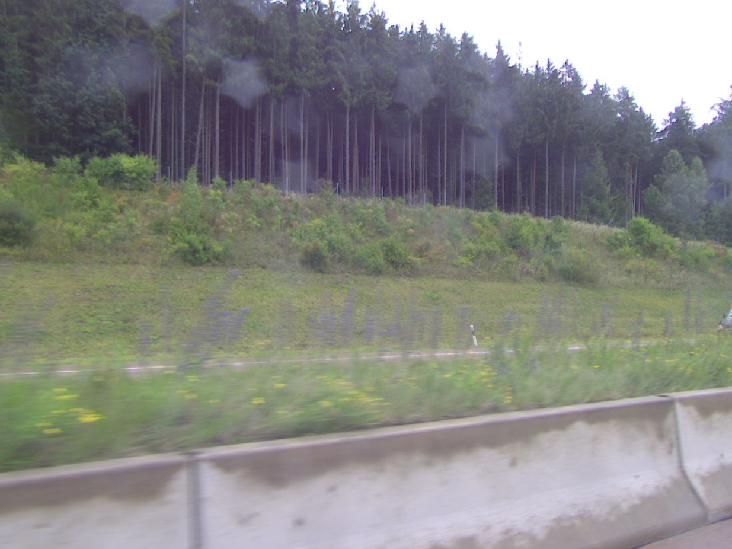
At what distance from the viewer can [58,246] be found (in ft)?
95.7

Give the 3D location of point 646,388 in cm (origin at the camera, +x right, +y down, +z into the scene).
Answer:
(211, 83, 450)

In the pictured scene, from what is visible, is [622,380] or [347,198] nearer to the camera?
[622,380]

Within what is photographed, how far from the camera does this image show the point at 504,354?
581 cm

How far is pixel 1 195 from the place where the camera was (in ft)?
95.4

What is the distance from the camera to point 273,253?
120 feet

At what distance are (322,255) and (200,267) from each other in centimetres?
836

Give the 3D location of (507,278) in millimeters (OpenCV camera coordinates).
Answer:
(10659, 338, 45055)

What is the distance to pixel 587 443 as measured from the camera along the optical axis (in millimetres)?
3731

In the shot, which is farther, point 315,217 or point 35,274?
point 315,217

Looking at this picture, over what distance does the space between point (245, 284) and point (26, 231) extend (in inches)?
437

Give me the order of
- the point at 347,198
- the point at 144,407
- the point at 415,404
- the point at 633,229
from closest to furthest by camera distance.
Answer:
the point at 144,407
the point at 415,404
the point at 347,198
the point at 633,229

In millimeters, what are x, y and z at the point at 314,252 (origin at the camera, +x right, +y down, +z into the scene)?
(-3261, -1293, 36589)

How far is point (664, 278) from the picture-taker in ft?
188

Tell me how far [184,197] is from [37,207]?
8.39 meters

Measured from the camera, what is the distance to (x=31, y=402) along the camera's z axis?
291 centimetres

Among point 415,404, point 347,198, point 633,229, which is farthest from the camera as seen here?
point 633,229

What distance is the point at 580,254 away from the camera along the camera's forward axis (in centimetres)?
4883

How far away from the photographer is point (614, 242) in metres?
64.1

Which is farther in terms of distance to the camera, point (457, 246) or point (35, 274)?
point (457, 246)

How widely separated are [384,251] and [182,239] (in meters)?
14.3

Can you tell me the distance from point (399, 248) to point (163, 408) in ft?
126

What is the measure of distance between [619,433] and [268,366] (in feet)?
8.24
